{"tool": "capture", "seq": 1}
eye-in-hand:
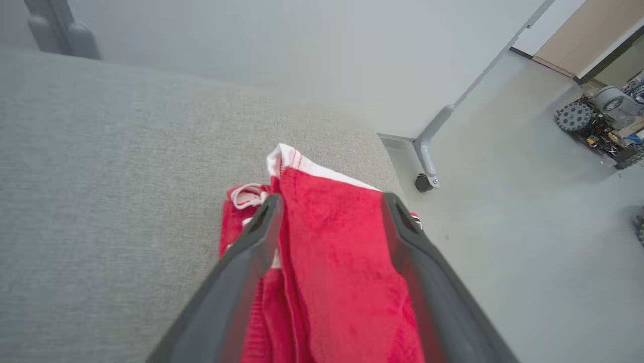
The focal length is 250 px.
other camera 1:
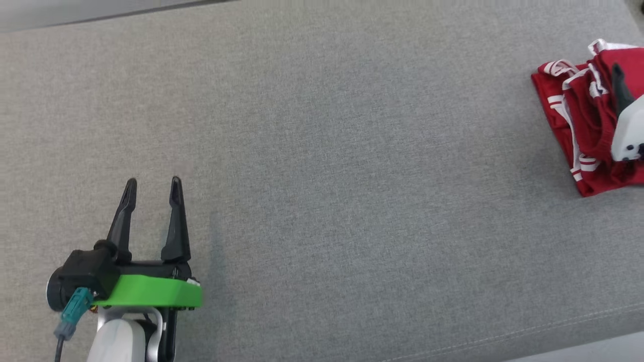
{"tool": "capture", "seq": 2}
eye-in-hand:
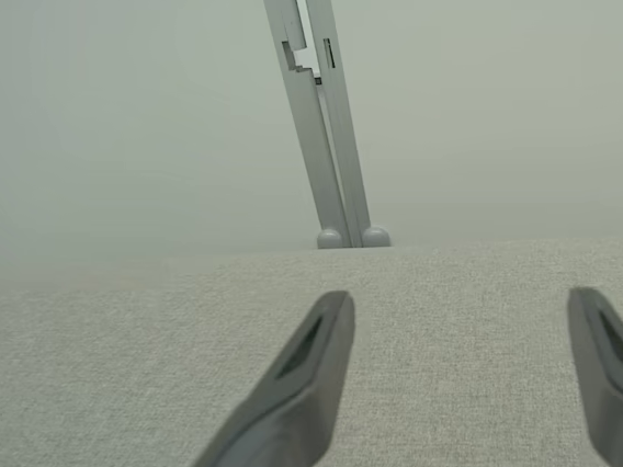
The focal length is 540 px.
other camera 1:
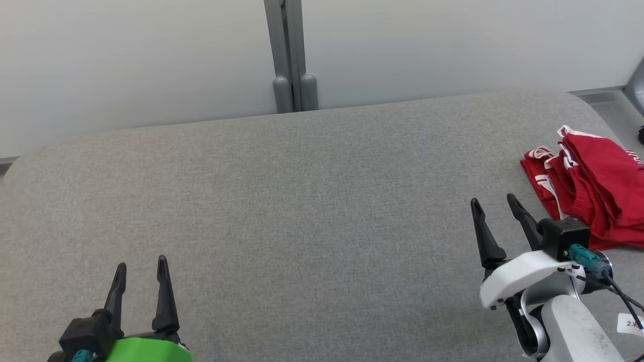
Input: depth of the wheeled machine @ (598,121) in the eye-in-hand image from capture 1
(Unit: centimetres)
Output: 160.9 centimetres
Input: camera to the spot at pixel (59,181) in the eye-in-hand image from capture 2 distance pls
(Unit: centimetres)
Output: 90.7 centimetres
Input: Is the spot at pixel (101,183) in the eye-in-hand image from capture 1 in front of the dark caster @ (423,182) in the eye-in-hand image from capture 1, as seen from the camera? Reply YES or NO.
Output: YES
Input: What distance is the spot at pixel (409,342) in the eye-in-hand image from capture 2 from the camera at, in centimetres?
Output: 33.0 centimetres
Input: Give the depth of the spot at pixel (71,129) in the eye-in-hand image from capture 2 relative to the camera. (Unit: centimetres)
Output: 85.9 centimetres
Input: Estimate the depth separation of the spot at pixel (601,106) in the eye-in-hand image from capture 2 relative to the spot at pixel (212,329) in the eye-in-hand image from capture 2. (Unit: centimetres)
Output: 23.3 centimetres
